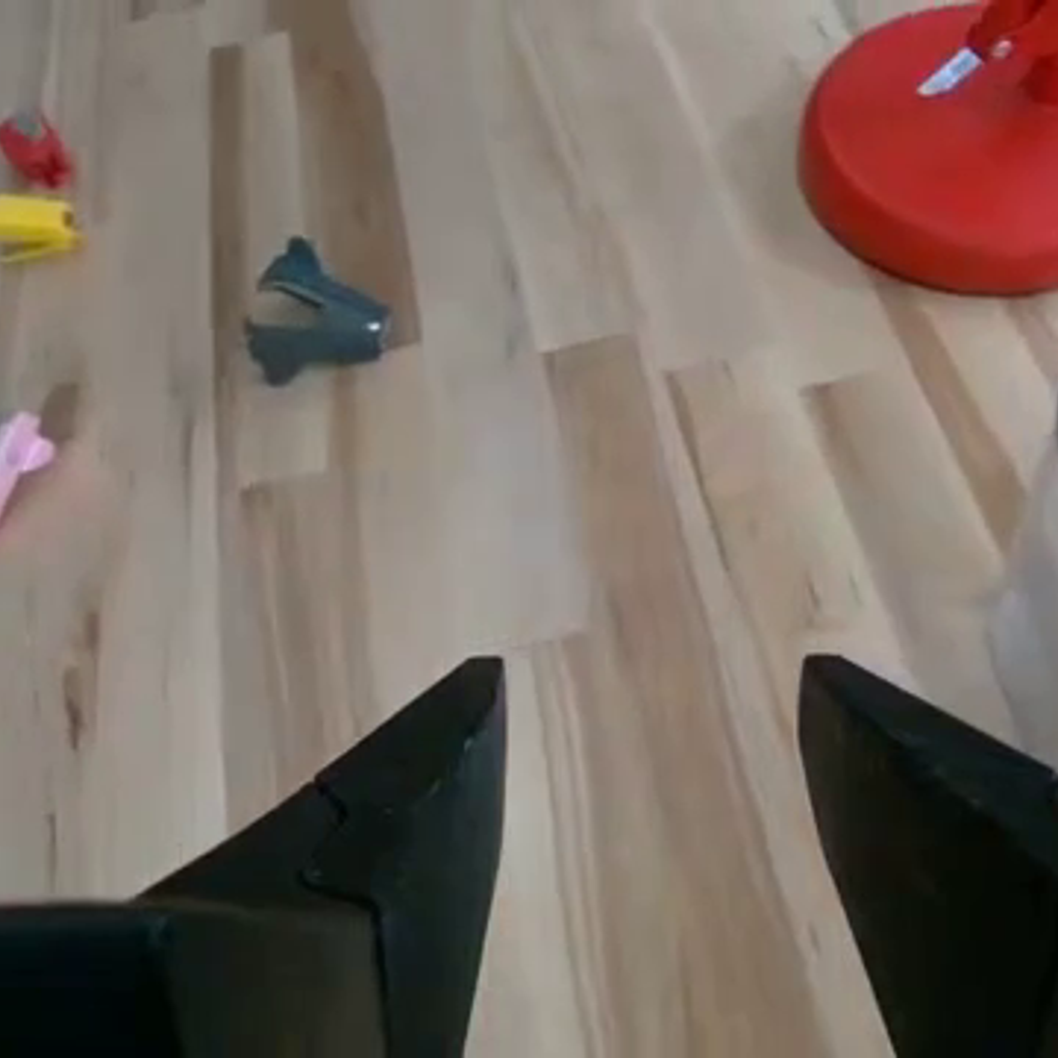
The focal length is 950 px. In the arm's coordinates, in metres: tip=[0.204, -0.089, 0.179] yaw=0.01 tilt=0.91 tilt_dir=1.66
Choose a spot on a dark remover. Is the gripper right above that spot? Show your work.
Dark remover: pixel (315, 310)
Spot straight below the gripper: (679, 937)
Error right in the image ≈ -0.135 m
Error up in the image ≈ 0.232 m
Image right, in the arm's axes = (cos(yaw), sin(yaw)) = (cos(0.01), sin(0.01)) = (1.000, 0.010)
Image up, in the arm's axes = (-sin(yaw), cos(yaw)) = (-0.010, 1.000)
Move = error right × image right + error up × image up = -0.135 × (1.000, 0.010) + 0.232 × (-0.010, 1.000) = (-0.137, 0.231) m
Target = tip + move = (0.204, -0.089) + (-0.137, 0.231) = (0.067, 0.142) m
Distance to move = √((-0.137)² + 0.231²) = 0.269 m
Lined up (within 0.02 m)? 0.269 ≥ 0.02, so no
